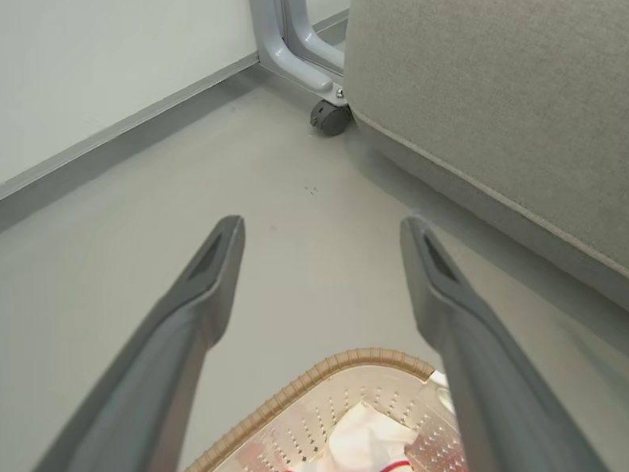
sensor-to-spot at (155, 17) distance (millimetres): 481
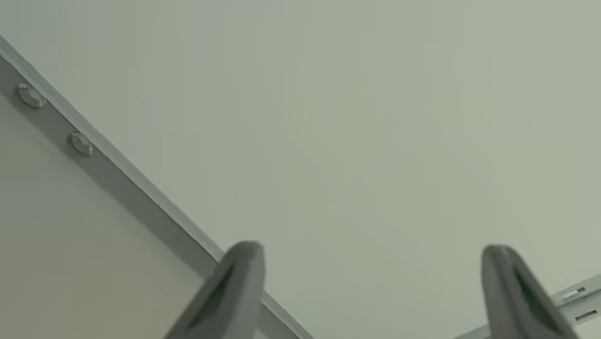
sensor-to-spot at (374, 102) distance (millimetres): 649
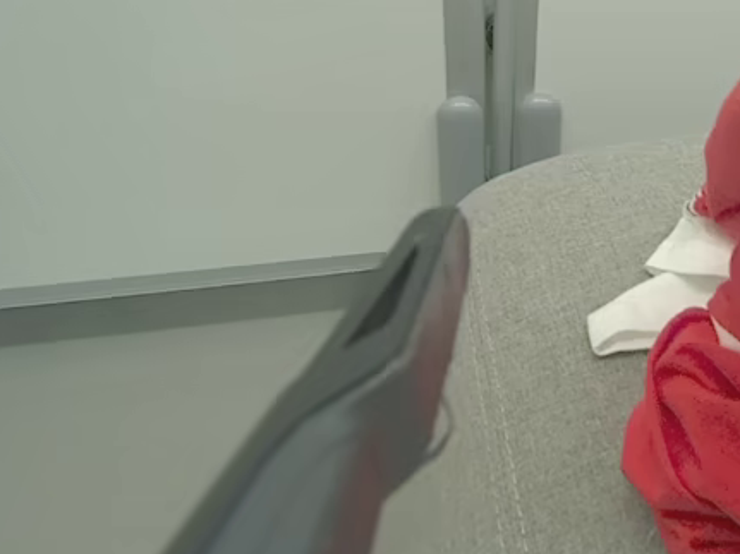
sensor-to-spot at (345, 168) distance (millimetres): 725
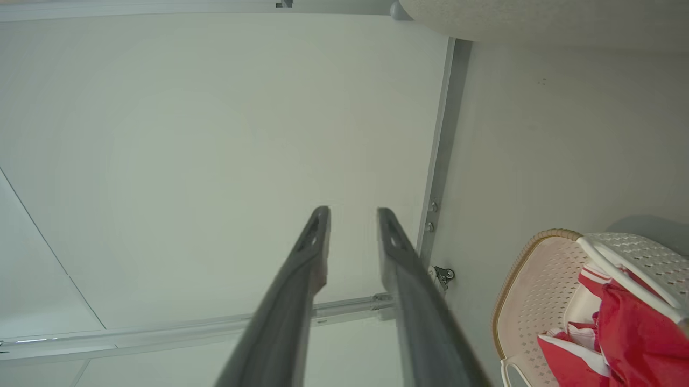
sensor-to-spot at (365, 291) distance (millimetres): 996
